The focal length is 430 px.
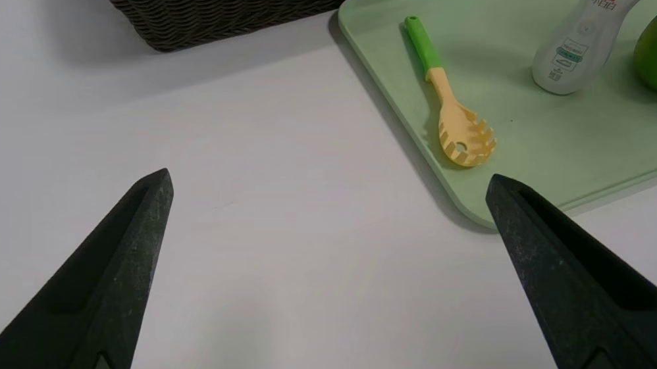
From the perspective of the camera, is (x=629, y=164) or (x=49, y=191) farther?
(x=629, y=164)

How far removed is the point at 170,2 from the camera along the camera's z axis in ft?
1.059

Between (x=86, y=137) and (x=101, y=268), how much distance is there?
292 millimetres

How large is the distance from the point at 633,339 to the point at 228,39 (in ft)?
1.273

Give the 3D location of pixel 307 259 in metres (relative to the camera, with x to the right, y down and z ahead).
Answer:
(-0.014, 0.050, 0.280)

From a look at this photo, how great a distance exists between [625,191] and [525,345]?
0.149 m

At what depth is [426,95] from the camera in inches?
14.29

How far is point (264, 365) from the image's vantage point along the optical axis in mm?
242

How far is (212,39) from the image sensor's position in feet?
1.273

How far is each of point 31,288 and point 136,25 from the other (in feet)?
0.734

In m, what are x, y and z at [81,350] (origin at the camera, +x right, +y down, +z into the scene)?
(-0.040, 0.027, 0.065)

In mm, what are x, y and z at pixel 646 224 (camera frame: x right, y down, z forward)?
(220, 28, 309)

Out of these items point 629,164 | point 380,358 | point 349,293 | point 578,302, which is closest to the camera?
point 578,302

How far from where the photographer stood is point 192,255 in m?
0.276

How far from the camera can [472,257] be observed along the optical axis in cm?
28.8

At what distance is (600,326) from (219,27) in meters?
0.371

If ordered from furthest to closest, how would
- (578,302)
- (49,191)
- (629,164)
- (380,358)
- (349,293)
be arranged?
(629,164)
(49,191)
(349,293)
(380,358)
(578,302)

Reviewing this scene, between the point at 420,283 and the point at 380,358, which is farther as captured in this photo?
the point at 420,283

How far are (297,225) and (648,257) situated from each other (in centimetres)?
23.5

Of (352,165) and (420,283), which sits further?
(352,165)

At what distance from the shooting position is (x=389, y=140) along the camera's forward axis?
339 millimetres

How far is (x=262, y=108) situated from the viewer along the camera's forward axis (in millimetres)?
350

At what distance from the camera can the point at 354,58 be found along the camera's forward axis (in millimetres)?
389
